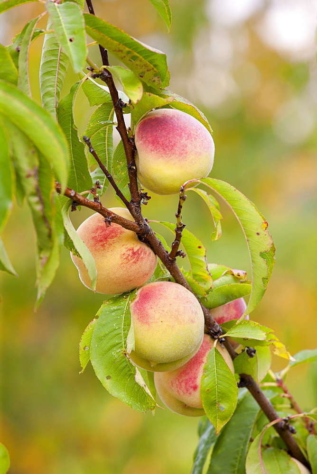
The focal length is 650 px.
For my lab report, what is the width of the ripe peach seen at [164, 326]?
Answer:
Approximately 5.7 centimetres.
For my lab report, what is the width of the cluster of peaches?
Answer:
Approximately 13.4 centimetres.
What's the camera's distance to the green leaf seen at [39, 205]?
Answer:
Approximately 39.6 centimetres.
What is the true length of the cluster of peaches, not its size in pixels?
Answer:
Approximately 24.0 centimetres.
Estimate the camera's range to the ripe peach seen at [164, 326].
Answer:
Approximately 51.5 centimetres.
